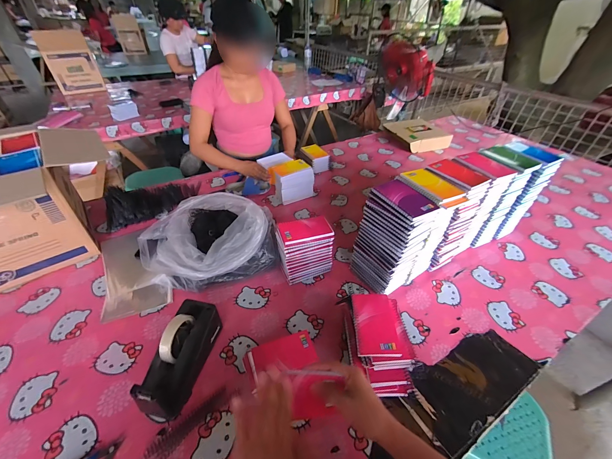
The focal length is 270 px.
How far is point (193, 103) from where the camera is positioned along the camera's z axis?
3.646 feet

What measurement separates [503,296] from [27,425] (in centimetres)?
112.9

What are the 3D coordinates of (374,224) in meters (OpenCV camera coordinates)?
(0.164, -0.012, 0.637)

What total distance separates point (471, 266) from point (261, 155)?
1.021 m

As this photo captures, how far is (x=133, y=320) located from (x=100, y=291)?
6.40 inches

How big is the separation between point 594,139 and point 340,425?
208.7 centimetres

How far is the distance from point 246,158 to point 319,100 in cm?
153.2

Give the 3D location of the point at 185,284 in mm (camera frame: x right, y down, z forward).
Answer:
(-326, 148, 723)

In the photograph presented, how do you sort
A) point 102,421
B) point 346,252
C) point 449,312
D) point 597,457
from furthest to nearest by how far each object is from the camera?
point 597,457 > point 346,252 > point 449,312 > point 102,421

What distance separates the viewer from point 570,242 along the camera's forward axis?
3.190 ft

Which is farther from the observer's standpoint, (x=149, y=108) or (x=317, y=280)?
(x=149, y=108)

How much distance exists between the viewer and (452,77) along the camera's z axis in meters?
2.002

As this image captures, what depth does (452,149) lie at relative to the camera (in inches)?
60.39

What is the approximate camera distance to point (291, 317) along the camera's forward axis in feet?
2.225

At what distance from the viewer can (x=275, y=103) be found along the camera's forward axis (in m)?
1.305

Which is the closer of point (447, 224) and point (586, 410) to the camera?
point (447, 224)

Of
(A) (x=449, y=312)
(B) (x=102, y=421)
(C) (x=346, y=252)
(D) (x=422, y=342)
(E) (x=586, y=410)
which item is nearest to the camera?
(B) (x=102, y=421)

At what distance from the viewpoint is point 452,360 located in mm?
608

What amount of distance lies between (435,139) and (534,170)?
2.499 feet

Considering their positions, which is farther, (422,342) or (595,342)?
(595,342)

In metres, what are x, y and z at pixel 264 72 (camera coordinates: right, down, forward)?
(-0.188, -0.713, 1.212)

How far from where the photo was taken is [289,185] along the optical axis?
1.022 metres

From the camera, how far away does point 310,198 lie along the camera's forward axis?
1095 mm
